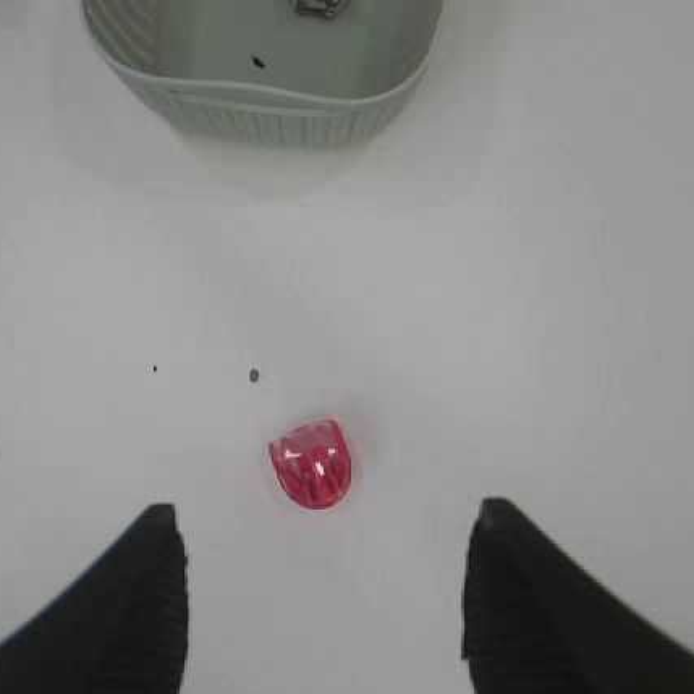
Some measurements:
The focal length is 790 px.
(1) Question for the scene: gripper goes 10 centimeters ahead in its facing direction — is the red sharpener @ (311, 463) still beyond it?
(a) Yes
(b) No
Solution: a
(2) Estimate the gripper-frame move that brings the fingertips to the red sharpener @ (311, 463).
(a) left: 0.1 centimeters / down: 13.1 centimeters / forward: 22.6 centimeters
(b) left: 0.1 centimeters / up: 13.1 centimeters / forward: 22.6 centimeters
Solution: a
